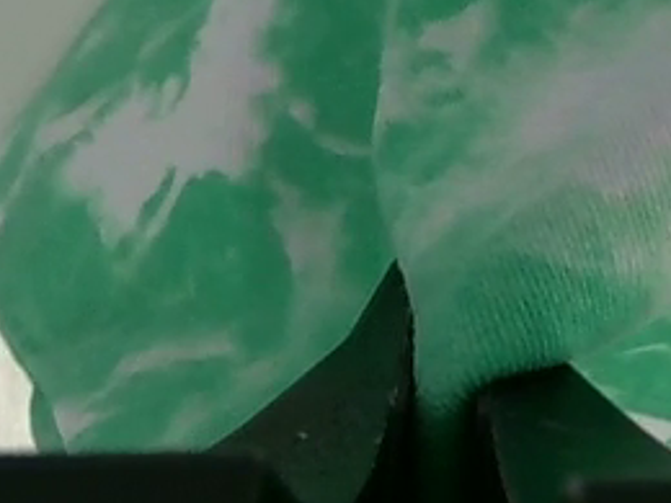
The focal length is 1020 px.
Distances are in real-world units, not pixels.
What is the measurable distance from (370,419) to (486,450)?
0.035 feet

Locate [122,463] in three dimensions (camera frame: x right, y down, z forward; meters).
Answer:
(-0.007, 0.007, 0.036)

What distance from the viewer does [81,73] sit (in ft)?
1.202

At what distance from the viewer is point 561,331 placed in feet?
0.331

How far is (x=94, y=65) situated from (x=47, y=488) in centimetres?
34.5

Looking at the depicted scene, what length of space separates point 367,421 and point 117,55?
294mm

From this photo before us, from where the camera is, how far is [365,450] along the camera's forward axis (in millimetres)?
81

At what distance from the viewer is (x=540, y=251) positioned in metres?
0.101

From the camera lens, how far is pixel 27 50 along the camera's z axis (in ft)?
1.245

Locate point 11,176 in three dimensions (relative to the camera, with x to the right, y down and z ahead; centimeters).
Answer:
(-11.0, -2.6, 36.1)

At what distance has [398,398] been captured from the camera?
0.093m

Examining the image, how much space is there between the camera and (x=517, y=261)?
0.335ft

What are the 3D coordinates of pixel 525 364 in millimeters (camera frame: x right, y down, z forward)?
(18, 11, 98)

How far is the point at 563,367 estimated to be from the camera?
0.098m

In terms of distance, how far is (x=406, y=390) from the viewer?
9.6 centimetres
